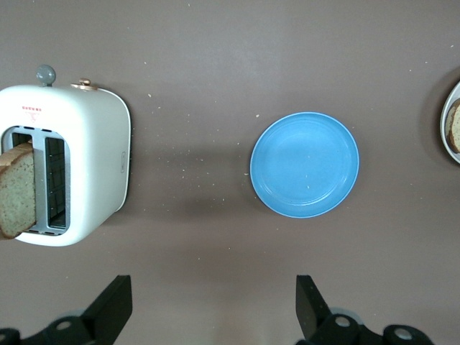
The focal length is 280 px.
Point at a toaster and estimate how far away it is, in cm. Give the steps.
Pixel: (75, 125)
Opposite edges: (65, 87), (65, 245)
Size in the image = 245 - 87 = 158 px
Actual size ≈ 21.9 cm
Depth = focal length × actual size / size in the image = 280 × 21.9 / 158 = 38.8 cm
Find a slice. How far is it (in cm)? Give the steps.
Pixel: (16, 161)
Opposite edges: (17, 145), (17, 235)
Size in the image = 235 - 145 = 90 px
Actual size ≈ 11.4 cm
Depth = focal length × actual size / size in the image = 280 × 11.4 / 90 = 35.5 cm
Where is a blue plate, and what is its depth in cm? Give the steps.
Pixel: (305, 156)
Opposite edges: (250, 164), (358, 164)
Size in the image = 358 - 250 = 108 px
Actual size ≈ 19.9 cm
Depth = focal length × actual size / size in the image = 280 × 19.9 / 108 = 51.6 cm
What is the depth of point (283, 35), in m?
0.471
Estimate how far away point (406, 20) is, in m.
0.464
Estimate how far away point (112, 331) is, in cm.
12.8
